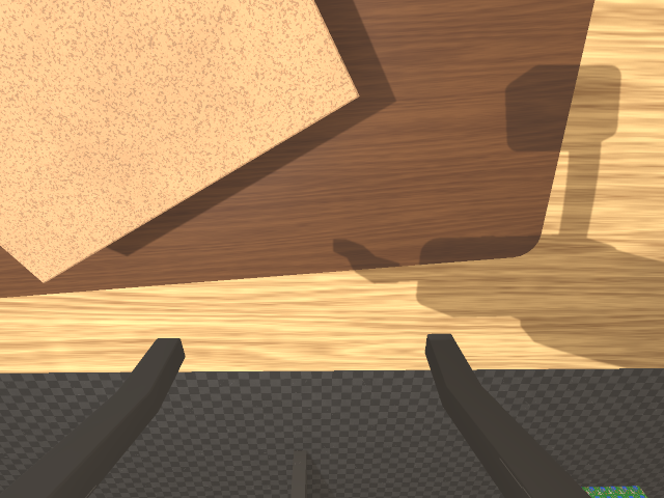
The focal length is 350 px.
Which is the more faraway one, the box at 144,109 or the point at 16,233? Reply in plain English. The point at 16,233 lies farther out.
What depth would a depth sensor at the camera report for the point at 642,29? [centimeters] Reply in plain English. Close to 20.1 cm.
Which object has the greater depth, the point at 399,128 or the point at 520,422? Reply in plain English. The more distant is the point at 520,422.
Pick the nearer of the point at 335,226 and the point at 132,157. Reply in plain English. Going with the point at 132,157.
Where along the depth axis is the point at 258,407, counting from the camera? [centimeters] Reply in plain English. About 131.8 cm from the camera.
